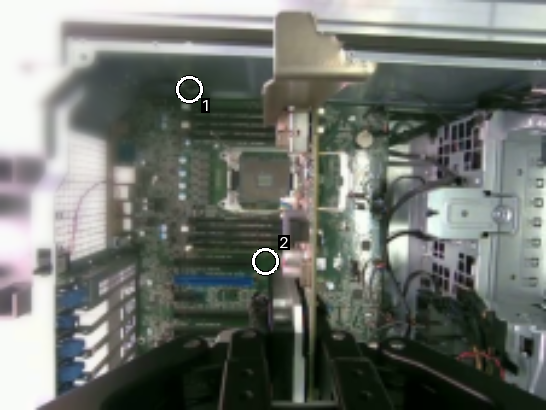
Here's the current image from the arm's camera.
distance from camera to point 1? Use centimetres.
35.1
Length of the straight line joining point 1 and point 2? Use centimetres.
20.6
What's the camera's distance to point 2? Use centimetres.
39.0
